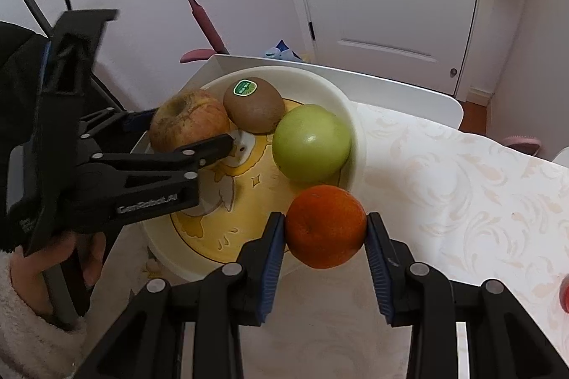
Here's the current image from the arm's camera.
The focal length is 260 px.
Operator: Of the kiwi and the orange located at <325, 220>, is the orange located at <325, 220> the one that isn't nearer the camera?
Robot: no
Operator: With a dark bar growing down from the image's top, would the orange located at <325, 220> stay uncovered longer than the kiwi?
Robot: yes
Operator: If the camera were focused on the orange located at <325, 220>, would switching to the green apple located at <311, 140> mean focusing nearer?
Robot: no
